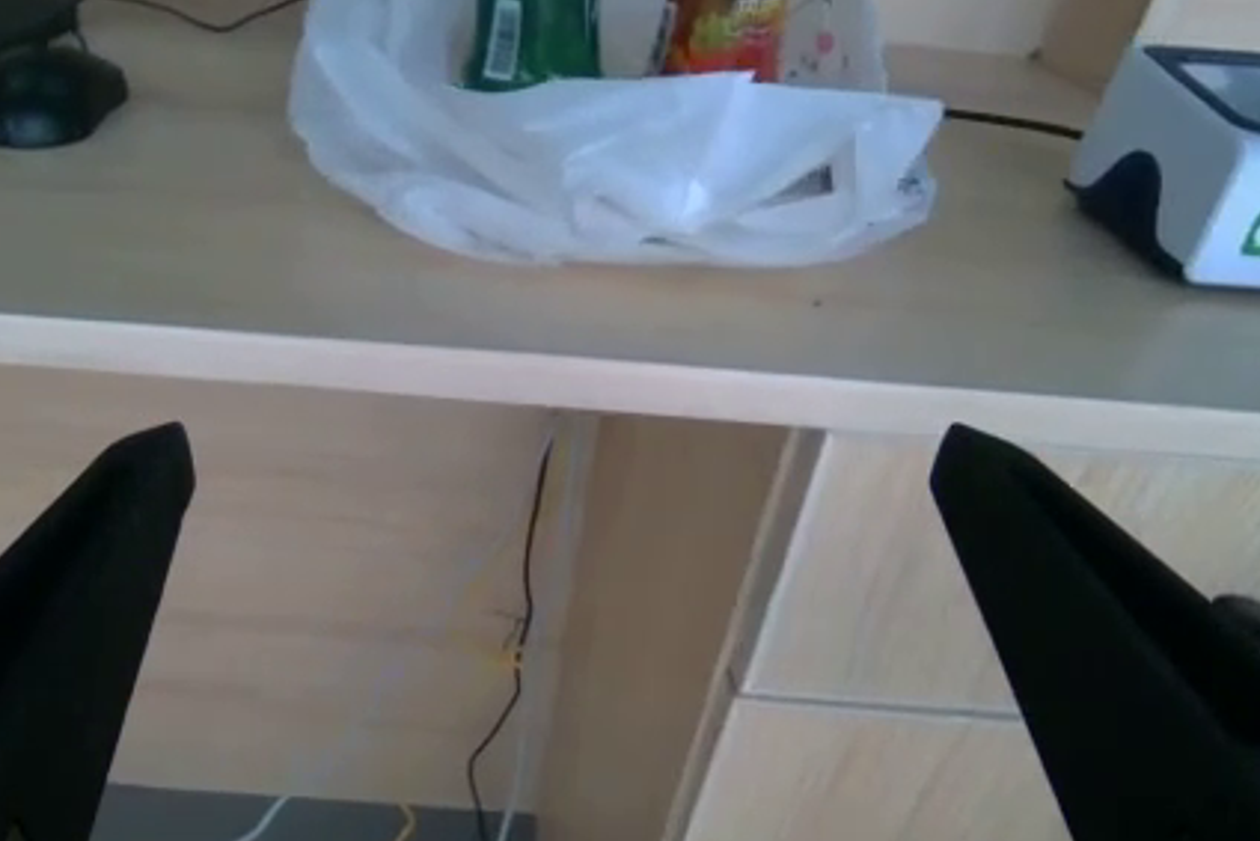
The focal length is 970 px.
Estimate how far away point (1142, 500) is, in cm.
33.4
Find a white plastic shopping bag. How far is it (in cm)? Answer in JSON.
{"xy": [708, 167], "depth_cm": 28.0}
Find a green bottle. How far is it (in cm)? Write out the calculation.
Position in the image: (536, 46)
Edge pixels: (480, 13), (595, 18)
Size in the image = sqrt((595 - 480)^2 + (18 - 13)^2) = 115 px
Real size: about 5.3 cm
Depth = focal length * real size / size in the image = 970 * 5.3 / 115 = 44.7 cm
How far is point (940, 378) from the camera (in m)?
0.311
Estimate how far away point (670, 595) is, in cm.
49.6
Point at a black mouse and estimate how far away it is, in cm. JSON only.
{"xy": [54, 90], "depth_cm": 42.0}
